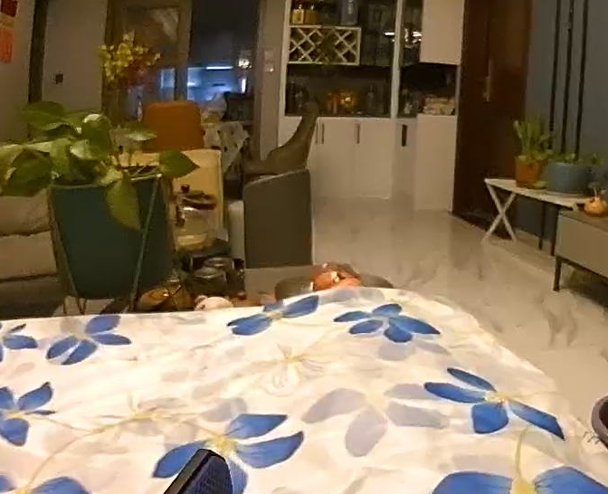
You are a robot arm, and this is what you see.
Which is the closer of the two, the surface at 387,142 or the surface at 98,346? the surface at 98,346
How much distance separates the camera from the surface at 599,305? 2103 millimeters
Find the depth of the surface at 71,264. 695 millimeters
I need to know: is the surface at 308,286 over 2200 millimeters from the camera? no
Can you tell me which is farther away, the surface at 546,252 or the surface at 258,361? the surface at 546,252
